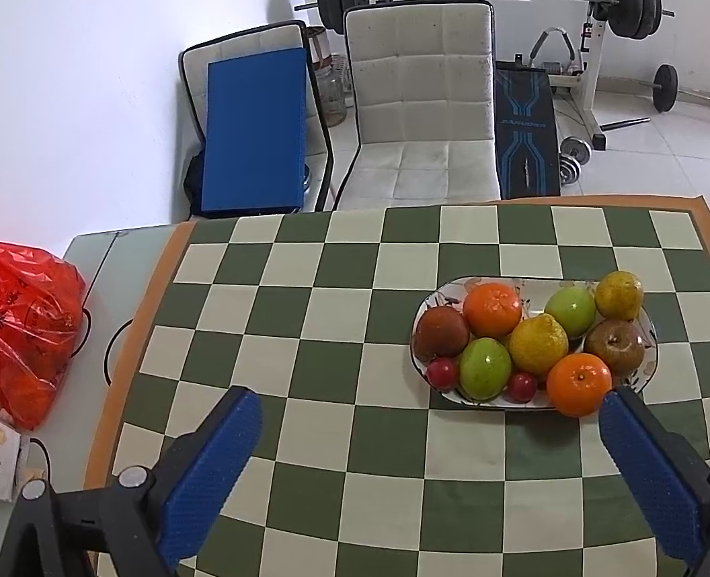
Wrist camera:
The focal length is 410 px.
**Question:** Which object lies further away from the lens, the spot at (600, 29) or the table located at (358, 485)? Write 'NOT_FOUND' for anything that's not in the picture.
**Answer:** The spot at (600, 29).

